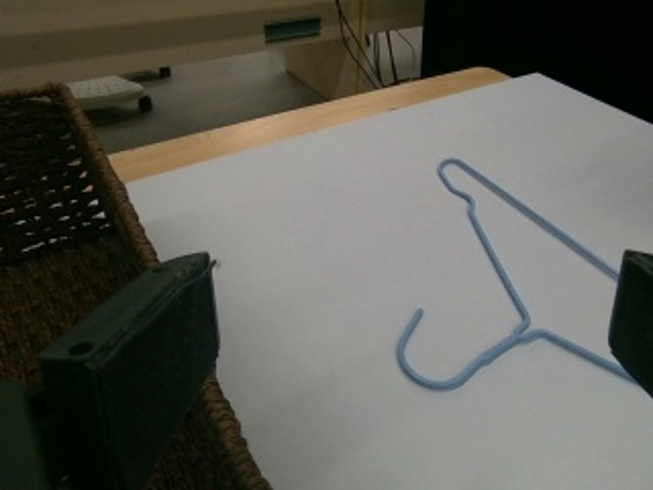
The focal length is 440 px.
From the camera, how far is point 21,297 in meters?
0.315

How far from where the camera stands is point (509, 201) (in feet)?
1.329

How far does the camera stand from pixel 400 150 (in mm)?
472

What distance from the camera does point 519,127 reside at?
51.6 centimetres

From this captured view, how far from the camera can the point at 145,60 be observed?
1.358 metres

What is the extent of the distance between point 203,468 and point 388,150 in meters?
0.349

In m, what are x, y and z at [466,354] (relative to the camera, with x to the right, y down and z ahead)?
(0.091, 0.071, 0.281)

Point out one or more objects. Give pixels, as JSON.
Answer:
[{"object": "hanger", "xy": [513, 292]}]

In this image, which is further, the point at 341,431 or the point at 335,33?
the point at 335,33

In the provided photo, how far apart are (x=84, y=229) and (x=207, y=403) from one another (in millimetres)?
275

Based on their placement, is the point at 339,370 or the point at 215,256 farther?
the point at 215,256

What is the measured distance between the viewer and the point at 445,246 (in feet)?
1.177

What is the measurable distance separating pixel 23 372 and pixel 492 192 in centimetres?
38.4

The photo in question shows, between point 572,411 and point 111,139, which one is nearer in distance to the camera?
point 572,411

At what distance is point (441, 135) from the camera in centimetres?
49.6

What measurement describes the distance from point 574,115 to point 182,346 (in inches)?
23.85

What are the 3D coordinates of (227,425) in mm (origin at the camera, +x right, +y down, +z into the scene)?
(-27, 51, 127)

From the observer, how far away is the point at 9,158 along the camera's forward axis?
306 millimetres
